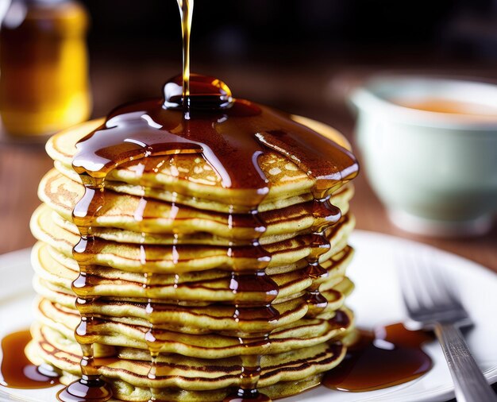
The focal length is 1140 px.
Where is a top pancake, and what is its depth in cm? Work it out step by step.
Location: (196, 173)
Endpoints: (55, 164), (341, 183)
Size in pixels = √((341 - 55)² + (183 - 164)²) = 287 px
Actual size ≈ 10.6 cm
Depth = focal length · actual size / size in pixels = 1140 · 10.6 / 287 = 42.1 cm
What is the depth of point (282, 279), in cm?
43.5
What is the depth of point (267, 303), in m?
0.423
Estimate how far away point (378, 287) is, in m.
0.559
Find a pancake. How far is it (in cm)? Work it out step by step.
Location: (183, 215)
Endpoints: (40, 199), (345, 213)
Size in pixels = √((345 - 40)² + (213 - 199)²) = 305 px
Actual size ≈ 11.2 cm
Depth = focal length · actual size / size in pixels = 1140 · 11.2 / 305 = 41.9 cm
